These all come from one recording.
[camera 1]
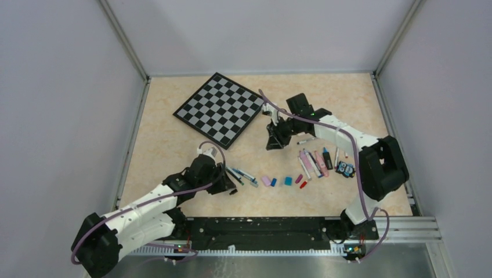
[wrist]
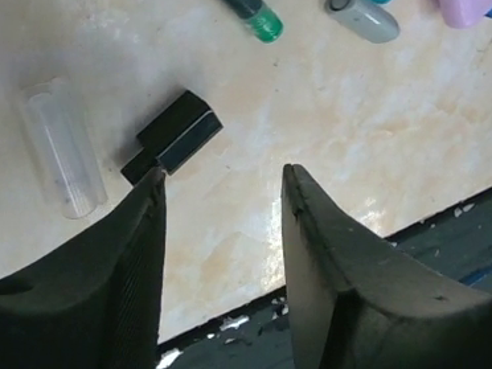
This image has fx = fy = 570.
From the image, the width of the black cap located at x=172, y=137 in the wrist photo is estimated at 16 millimetres.
